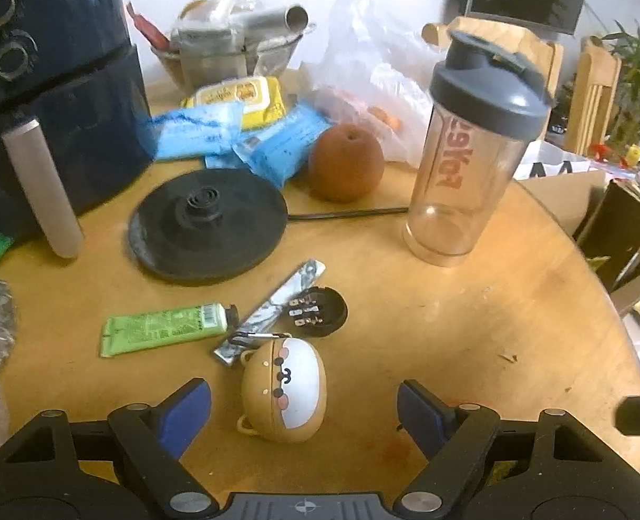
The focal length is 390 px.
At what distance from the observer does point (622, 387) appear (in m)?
0.281

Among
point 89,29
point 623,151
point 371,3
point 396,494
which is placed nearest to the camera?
point 396,494

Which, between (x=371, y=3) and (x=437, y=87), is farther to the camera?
(x=371, y=3)

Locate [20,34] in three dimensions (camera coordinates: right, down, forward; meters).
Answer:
(-0.254, -0.206, 0.221)

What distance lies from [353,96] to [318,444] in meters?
0.365

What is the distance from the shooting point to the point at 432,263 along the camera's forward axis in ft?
1.166

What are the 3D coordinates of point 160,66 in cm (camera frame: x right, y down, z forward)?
(-29.2, -37.0, 62.6)

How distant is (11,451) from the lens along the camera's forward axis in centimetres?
5.9

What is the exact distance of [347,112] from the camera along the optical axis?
1.450ft

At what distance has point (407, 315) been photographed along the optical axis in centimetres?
31.8

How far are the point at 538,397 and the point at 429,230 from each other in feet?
0.568

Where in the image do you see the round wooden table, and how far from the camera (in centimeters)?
(491, 325), 31.8 centimeters

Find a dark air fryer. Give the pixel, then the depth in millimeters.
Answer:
[19, 88], 250 millimeters

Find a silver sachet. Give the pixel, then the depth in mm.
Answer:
(270, 308), 299 mm

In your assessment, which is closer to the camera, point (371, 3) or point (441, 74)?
point (441, 74)

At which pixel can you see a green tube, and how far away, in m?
(165,328), 0.269 m

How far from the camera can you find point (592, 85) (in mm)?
835

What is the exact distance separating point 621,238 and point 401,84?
1.791 ft

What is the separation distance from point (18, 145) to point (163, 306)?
0.597ft

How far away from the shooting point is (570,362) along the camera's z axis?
29.8 cm

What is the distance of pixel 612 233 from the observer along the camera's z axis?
602 mm
